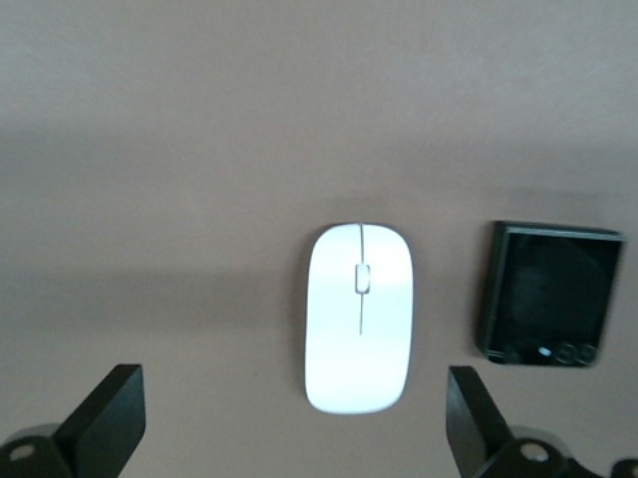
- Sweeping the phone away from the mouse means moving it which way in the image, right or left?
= right
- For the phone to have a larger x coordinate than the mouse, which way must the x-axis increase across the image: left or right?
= right
